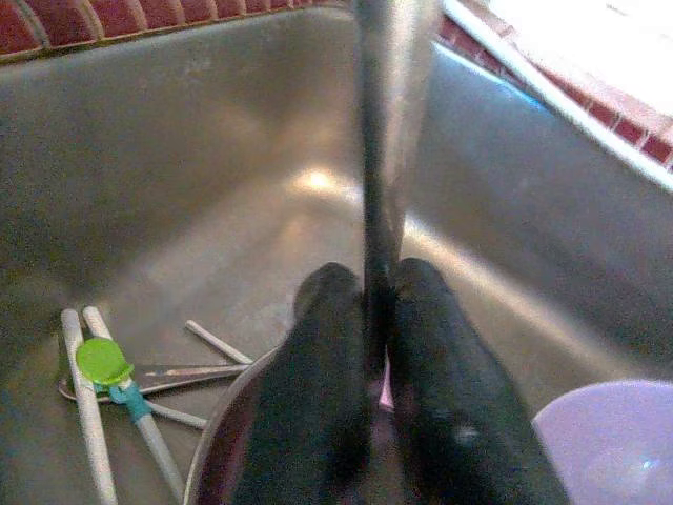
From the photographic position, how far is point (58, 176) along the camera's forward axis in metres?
0.172

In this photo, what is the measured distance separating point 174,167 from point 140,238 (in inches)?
1.79

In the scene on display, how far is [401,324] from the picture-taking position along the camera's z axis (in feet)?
0.243

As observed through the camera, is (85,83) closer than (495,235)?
Yes

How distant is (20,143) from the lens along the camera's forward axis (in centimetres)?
15.1

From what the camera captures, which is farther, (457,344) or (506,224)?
(506,224)

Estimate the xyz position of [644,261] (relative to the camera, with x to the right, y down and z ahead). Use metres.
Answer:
(0.199, 0.009, 0.273)

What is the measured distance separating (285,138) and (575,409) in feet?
0.856

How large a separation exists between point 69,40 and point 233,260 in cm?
16.3

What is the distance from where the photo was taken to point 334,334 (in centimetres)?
6.9

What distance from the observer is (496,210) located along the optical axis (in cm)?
30.5

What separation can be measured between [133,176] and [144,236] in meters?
0.045

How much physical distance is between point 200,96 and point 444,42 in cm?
16.1

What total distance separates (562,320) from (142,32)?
0.326 meters

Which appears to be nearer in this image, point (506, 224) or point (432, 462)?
point (432, 462)

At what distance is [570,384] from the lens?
308 millimetres

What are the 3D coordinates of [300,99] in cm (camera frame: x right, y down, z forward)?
(-2.6, -10.1, 28.6)

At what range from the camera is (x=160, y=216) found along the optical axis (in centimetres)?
24.9

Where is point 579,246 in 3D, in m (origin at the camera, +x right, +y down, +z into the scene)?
(0.166, -0.001, 0.289)

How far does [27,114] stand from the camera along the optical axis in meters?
0.149

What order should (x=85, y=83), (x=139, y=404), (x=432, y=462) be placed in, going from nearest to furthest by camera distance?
(x=432, y=462) < (x=85, y=83) < (x=139, y=404)

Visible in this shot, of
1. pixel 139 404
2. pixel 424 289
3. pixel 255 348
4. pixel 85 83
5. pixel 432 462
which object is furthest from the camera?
pixel 255 348

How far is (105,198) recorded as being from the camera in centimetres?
20.2
